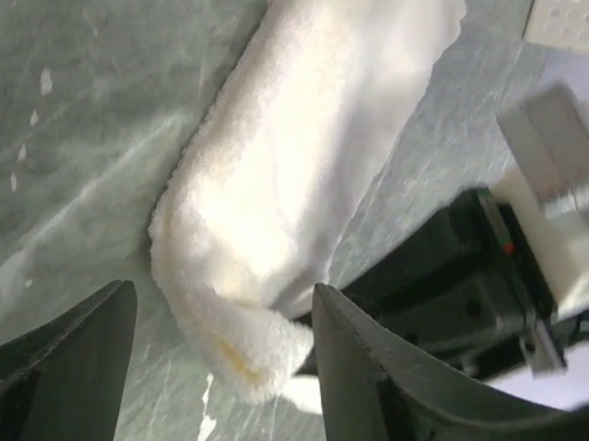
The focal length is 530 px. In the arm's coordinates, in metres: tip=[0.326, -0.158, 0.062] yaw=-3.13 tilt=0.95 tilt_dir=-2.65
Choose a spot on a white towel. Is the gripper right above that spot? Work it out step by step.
White towel: pixel (290, 145)
Spot straight below the gripper: (90, 223)
Gap right in the picture ~ 0.093 m
Gap up in the picture ~ 0.007 m
Picture right, in the arm's axes = (cos(yaw), sin(yaw)) = (cos(-3.13), sin(-3.13)) = (-1.000, -0.012)
Picture up, in the arm's axes = (-sin(yaw), cos(yaw)) = (0.012, -1.000)
Move = gap right * picture right + gap up * picture up = 0.093 * (-1.000, -0.012) + 0.007 * (0.012, -1.000) = (-0.093, -0.008) m
Target = tip + move = (0.326, -0.158) + (-0.093, -0.008) = (0.233, -0.166) m
Distance to move = sqrt((-0.093)**2 + (-0.008)**2) = 0.093 m
Lined up (within 0.02 m)? 0.093 >= 0.02, so no
